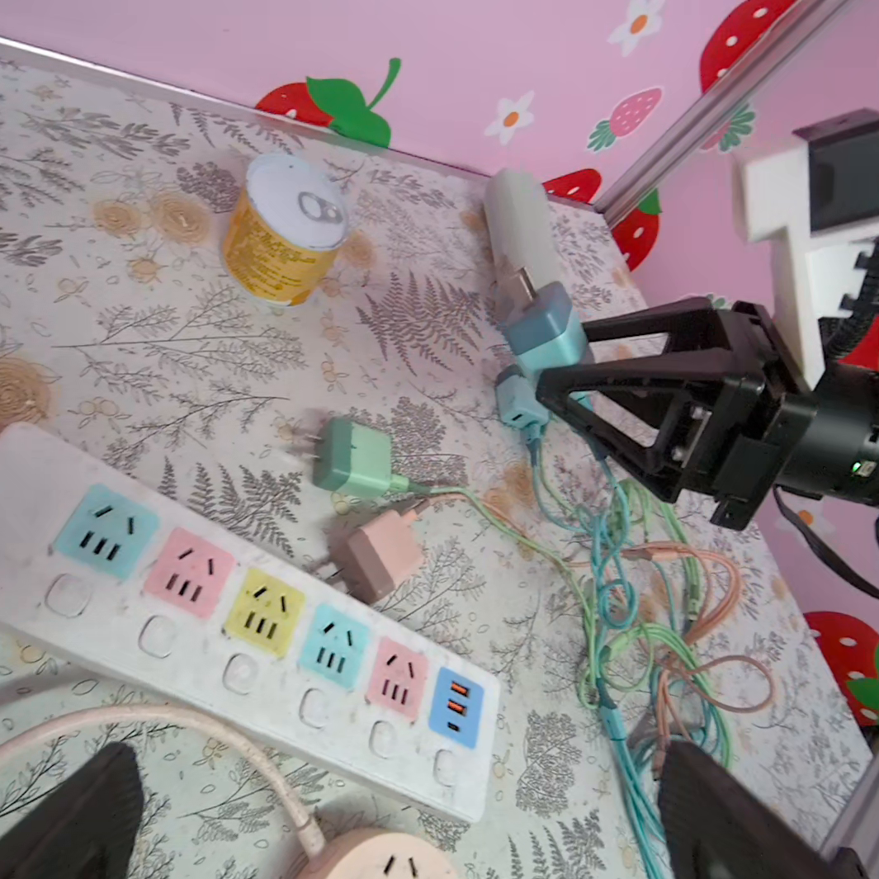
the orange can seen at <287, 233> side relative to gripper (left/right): Left
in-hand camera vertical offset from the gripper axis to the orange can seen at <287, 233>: Up: 5 cm
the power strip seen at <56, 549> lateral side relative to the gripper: Left
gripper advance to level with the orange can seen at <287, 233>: 32 cm
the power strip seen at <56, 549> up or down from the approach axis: Down
